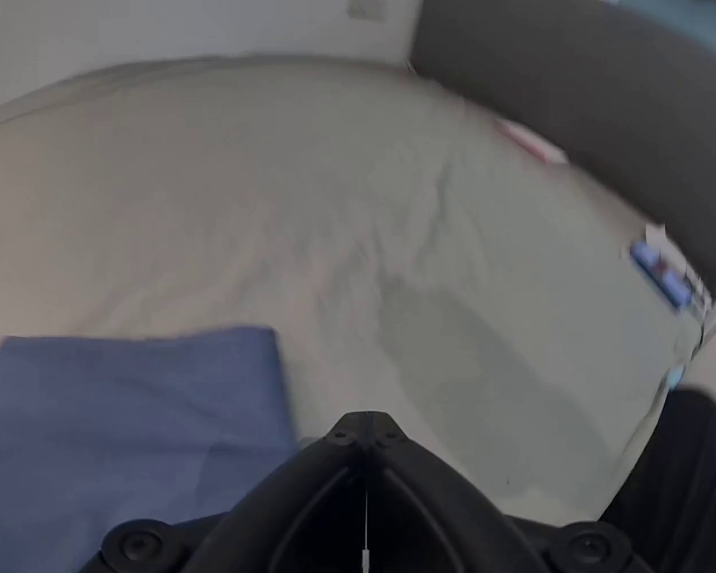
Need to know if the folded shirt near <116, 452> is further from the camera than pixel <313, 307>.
no

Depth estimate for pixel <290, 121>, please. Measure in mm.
The range from the camera to pixel <290, 121> is 540 mm.

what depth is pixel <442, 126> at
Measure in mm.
Pixel <442, 126> is at a depth of 686 mm.

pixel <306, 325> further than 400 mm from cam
no

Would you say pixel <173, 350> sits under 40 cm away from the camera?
yes

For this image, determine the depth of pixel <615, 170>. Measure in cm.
Along the camera's viewing axis, pixel <615, 170> is 64.5 cm out.

